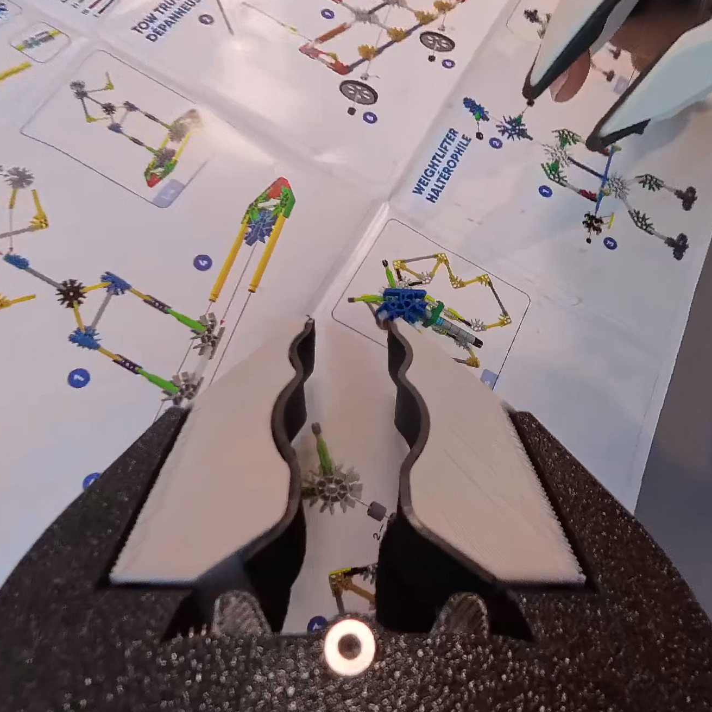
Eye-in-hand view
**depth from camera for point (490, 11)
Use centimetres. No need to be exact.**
24 centimetres

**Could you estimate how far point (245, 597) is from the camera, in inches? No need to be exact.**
2 inches

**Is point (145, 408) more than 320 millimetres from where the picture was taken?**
no

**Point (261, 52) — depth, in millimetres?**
210 millimetres

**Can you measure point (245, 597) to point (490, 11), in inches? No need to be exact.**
12 inches

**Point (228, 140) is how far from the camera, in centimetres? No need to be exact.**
19 centimetres

